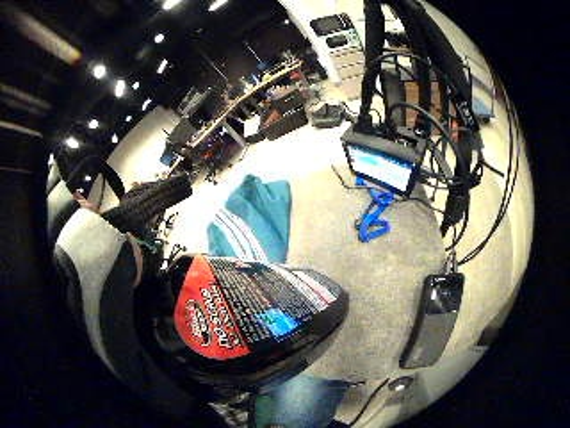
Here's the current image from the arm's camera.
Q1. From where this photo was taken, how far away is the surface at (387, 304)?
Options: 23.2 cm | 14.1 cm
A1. 14.1 cm

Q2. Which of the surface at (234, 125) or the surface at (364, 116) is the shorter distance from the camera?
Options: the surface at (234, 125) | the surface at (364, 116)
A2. the surface at (364, 116)

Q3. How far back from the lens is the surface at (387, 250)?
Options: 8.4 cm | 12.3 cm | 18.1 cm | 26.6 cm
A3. 18.1 cm

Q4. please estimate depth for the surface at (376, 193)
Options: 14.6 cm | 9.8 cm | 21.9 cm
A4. 21.9 cm

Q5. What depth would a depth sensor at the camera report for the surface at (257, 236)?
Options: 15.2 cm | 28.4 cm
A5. 28.4 cm

